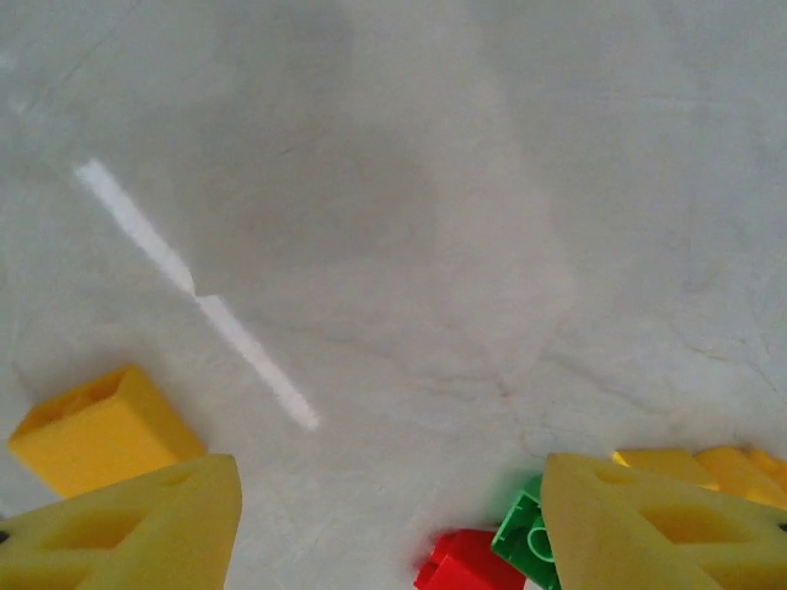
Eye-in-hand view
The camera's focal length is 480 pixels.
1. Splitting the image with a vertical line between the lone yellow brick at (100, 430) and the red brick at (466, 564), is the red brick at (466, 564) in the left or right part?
right
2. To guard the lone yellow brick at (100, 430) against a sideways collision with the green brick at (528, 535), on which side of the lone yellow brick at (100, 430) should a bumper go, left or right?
right
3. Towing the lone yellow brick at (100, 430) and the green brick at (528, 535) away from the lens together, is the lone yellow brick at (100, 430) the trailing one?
yes
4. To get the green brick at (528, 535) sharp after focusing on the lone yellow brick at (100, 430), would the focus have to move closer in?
no
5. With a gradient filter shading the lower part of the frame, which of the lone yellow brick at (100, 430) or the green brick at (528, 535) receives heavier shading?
the green brick
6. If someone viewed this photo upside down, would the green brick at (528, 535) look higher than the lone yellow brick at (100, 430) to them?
yes
